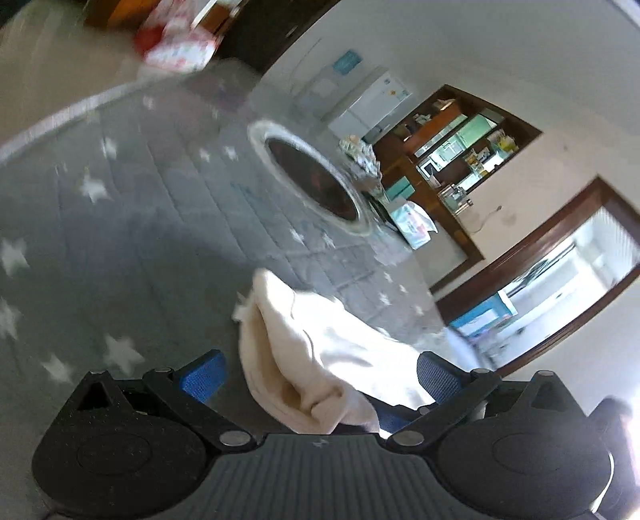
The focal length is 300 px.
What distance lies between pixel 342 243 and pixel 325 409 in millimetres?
292

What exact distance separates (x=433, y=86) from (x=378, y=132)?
1.19 meters

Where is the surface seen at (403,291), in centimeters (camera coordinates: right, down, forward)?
(13.2, 1.8, 47.6)

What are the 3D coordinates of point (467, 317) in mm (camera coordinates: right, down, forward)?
(1482, 376, 2778)

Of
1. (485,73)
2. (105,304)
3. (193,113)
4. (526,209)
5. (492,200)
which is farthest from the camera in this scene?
(485,73)

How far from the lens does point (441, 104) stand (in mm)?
3567

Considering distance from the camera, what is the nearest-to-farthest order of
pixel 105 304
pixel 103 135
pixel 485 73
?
1. pixel 105 304
2. pixel 103 135
3. pixel 485 73

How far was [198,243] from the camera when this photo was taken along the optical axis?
0.706 ft

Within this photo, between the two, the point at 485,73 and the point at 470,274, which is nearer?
the point at 470,274

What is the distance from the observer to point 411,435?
6.1 centimetres

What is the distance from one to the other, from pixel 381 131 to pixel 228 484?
4.55 m

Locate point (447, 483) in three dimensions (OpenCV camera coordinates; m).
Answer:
(0.024, 0.040, 0.044)

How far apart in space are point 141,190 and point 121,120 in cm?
11.2

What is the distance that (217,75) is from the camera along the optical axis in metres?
0.51

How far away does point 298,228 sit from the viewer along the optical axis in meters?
0.35

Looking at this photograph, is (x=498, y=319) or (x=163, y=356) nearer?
(x=163, y=356)

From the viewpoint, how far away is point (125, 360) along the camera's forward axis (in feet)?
0.42

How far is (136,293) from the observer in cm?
15.4

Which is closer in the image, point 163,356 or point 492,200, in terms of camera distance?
point 163,356

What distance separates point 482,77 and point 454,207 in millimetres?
2713

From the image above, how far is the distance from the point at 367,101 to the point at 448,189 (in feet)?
6.98

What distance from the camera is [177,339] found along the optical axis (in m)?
0.16

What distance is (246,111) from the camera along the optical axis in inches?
18.92
